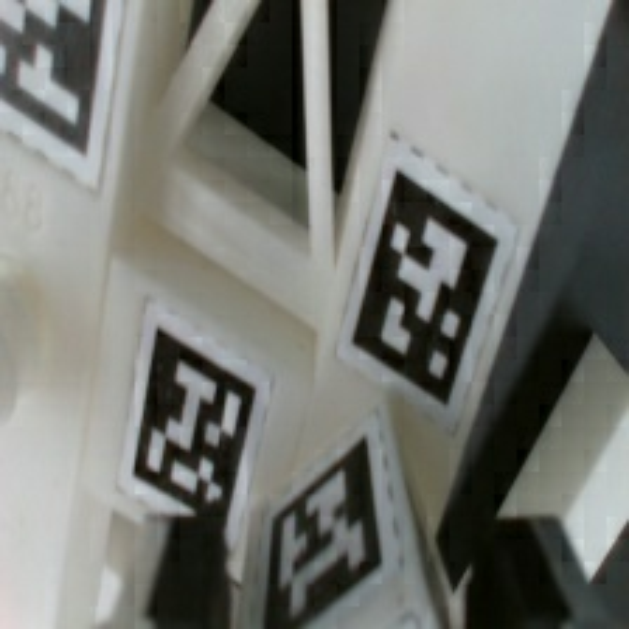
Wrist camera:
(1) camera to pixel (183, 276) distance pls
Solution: 85 mm
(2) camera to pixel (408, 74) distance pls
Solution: 74 mm
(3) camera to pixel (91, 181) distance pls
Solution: 78 mm
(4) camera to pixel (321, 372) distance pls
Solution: 85 mm
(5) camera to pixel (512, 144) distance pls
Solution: 75 mm
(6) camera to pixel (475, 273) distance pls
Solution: 80 mm
